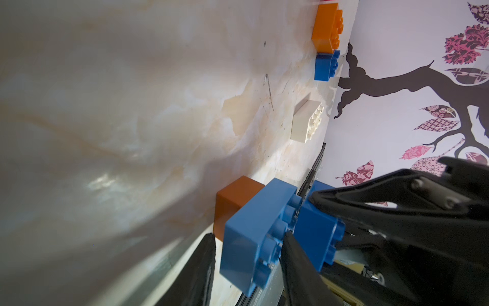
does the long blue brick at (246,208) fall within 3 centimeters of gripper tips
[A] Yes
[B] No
A
